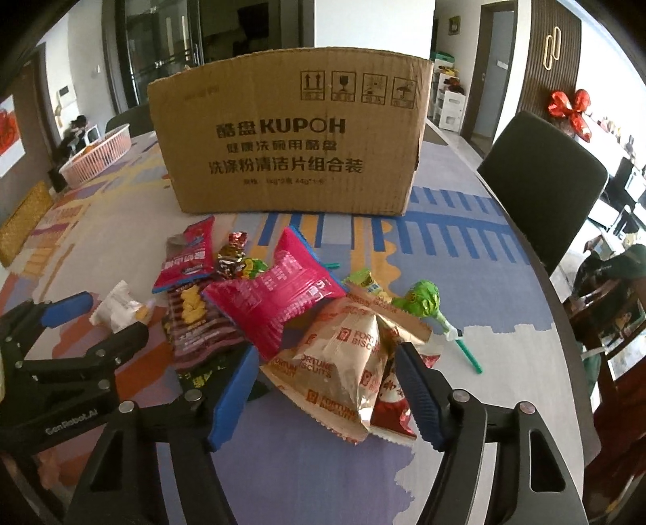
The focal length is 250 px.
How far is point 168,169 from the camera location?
18.7cm

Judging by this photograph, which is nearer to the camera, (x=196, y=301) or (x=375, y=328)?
(x=375, y=328)

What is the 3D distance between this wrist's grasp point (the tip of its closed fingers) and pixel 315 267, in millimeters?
47

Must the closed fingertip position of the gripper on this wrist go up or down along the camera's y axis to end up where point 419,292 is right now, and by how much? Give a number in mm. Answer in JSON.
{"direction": "up", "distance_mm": 27}

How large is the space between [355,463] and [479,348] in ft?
0.370

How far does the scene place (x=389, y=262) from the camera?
7.68 inches

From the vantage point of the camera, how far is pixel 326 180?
0.199 m

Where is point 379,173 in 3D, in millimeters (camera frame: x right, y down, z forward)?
(43, -86, 190)

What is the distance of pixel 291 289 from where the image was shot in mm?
132

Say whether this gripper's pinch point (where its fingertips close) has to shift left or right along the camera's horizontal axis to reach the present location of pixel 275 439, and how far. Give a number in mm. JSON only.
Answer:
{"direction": "left", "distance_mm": 29}

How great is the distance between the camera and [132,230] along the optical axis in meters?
0.229

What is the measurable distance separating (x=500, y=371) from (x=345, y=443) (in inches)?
4.57

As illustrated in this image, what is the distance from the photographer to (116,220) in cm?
24.7

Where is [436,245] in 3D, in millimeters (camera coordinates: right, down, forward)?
(99, -30, 209)

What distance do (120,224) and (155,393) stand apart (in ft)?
0.802

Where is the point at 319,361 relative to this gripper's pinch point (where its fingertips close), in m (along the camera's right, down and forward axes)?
(-0.004, 0.002, -0.020)

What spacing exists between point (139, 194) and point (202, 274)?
25.5 cm

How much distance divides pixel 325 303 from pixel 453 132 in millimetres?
3711

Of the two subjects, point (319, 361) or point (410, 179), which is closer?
point (319, 361)

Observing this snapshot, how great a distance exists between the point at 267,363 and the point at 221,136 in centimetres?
17.3

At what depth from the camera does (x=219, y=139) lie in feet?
0.550

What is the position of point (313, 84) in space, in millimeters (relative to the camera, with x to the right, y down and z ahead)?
(-9, -133, 133)

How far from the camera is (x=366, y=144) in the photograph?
169 millimetres

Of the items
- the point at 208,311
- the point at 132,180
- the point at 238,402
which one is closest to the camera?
the point at 238,402

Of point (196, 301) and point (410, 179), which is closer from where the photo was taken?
point (196, 301)

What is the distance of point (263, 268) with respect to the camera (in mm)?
166

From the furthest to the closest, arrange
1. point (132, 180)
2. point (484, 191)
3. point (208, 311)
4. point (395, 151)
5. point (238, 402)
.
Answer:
1. point (132, 180)
2. point (484, 191)
3. point (395, 151)
4. point (208, 311)
5. point (238, 402)
